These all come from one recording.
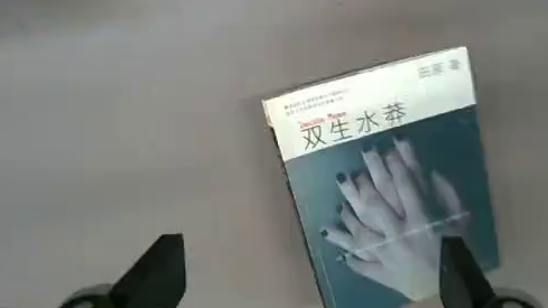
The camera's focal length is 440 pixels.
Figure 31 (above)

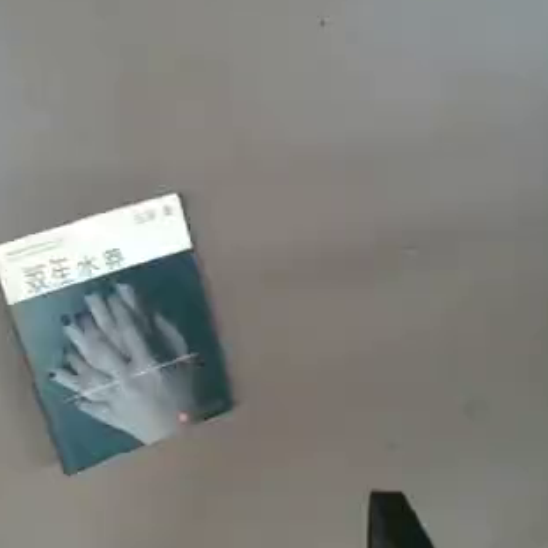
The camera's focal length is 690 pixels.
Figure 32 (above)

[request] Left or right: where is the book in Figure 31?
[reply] Right.
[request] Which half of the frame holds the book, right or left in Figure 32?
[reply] Left.
